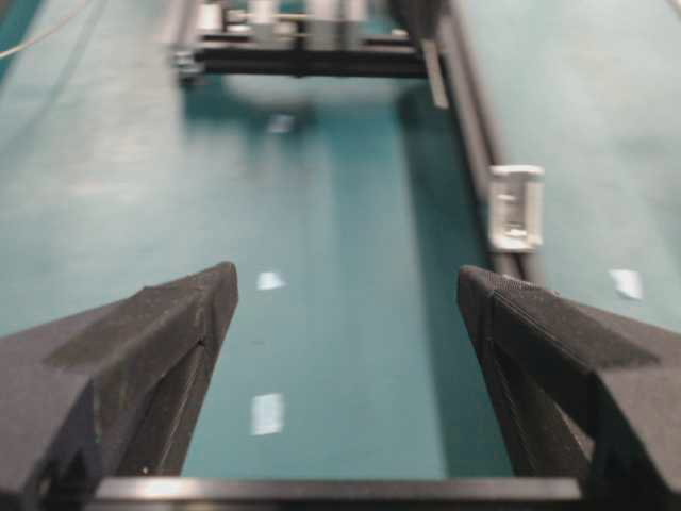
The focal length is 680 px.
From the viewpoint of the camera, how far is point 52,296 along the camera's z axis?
319mm

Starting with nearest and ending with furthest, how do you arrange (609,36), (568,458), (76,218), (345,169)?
(568,458), (76,218), (345,169), (609,36)

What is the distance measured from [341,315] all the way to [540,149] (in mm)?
177

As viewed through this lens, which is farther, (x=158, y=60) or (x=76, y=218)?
(x=158, y=60)

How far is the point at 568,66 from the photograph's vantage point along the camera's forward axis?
1.553 feet

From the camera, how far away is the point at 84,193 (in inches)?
14.47

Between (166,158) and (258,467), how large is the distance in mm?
197

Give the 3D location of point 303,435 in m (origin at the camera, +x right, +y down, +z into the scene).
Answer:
(-0.011, 0.076, 0.276)

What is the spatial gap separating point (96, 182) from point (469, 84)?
0.722 ft

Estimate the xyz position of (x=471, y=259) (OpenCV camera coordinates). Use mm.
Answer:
(72, 5, 346)

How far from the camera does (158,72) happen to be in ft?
1.468

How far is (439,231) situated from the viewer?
1.175 ft

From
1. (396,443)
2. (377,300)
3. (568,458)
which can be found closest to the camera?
(568,458)

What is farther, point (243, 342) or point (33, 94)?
point (33, 94)

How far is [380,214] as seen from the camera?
36.6 centimetres

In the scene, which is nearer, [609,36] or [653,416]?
[653,416]

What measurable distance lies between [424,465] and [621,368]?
19.1 cm

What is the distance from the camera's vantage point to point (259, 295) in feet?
1.067

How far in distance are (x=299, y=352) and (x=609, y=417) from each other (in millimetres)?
223

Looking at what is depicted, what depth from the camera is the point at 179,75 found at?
0.428 meters

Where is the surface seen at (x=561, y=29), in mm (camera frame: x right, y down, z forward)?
(174, -167, 508)

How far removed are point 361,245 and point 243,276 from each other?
63 mm

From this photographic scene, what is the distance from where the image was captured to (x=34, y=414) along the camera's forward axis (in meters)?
0.085
